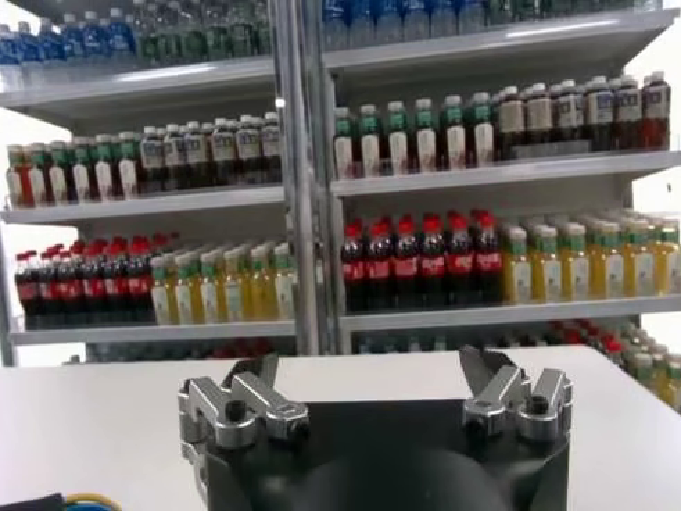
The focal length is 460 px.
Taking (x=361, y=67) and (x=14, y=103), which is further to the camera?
(x=14, y=103)

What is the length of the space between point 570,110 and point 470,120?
0.240m

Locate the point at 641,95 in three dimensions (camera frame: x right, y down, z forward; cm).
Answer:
(72.6, -38.6, 107.4)

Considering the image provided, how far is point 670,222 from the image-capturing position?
1092mm

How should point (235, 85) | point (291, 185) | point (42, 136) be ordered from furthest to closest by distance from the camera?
point (42, 136), point (235, 85), point (291, 185)

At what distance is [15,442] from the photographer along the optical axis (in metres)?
0.516

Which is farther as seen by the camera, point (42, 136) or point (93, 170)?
point (42, 136)

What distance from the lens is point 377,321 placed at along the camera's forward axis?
1.185 metres

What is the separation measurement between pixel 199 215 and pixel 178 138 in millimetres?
306

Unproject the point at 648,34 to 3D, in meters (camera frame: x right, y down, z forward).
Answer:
(0.767, -0.550, 1.110)

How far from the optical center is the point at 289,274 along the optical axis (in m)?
1.253

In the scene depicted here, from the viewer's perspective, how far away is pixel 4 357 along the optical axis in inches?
82.71

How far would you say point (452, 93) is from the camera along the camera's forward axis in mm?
1401

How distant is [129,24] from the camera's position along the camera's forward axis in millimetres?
1336

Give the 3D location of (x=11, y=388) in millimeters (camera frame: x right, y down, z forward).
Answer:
(-481, 194, 687)

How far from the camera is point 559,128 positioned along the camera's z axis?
44.35 inches

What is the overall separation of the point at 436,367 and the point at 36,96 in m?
1.397

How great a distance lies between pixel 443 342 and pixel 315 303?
0.420 meters

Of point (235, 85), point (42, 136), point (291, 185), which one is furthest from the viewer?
point (42, 136)

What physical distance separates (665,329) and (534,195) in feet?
2.199

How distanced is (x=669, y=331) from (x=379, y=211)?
1.060 m

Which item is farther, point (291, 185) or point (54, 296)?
point (54, 296)

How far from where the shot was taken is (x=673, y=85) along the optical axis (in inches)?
55.67
